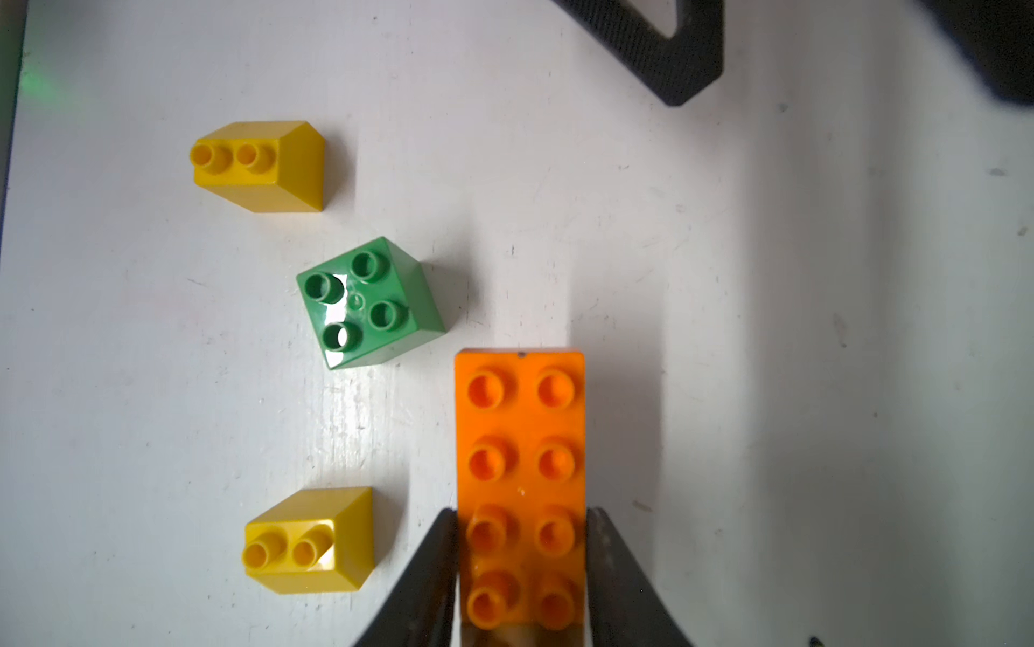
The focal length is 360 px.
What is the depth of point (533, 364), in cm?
8.5
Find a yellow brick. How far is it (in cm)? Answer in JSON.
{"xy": [256, 163], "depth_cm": 12.8}
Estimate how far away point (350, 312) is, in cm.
11.7
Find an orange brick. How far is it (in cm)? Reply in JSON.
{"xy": [518, 392], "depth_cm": 8.5}
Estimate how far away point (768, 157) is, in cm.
15.4
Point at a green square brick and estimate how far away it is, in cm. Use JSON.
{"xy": [368, 297], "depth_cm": 11.7}
